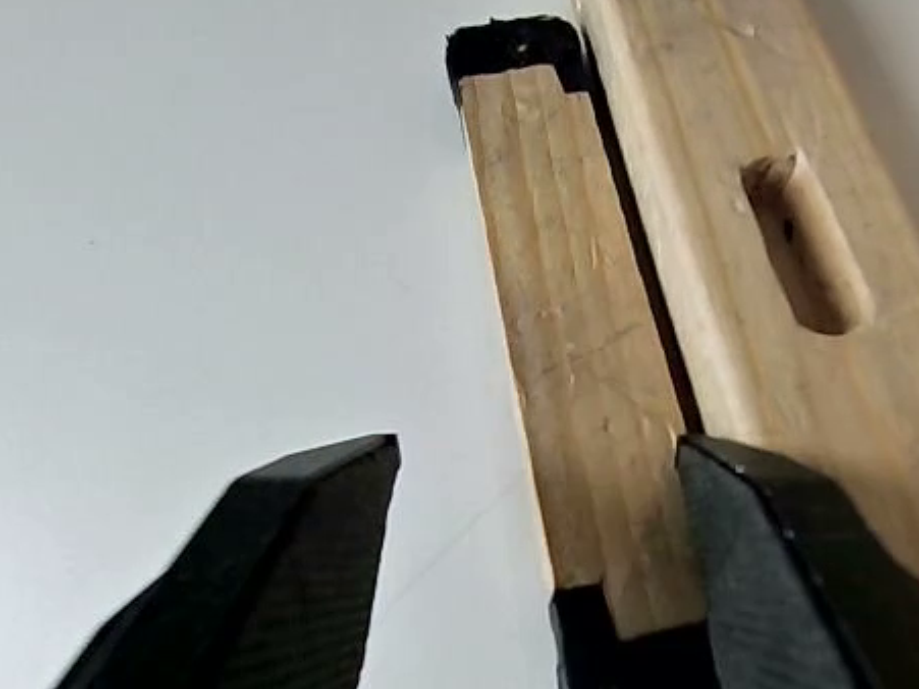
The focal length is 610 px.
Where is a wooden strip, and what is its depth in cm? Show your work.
Pixel: (602, 416)
Edge pixels: (513, 365), (657, 336)
Apparent span = sqrt((657 - 513)^2 + (365 - 336)^2) = 147 px
Real span ≈ 2.8 cm
Depth = focal length * real span / apparent span = 610 * 2.8 / 147 = 11.6 cm
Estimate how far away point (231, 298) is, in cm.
15.4
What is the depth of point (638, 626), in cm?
9.6
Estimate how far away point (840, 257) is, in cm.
11.1
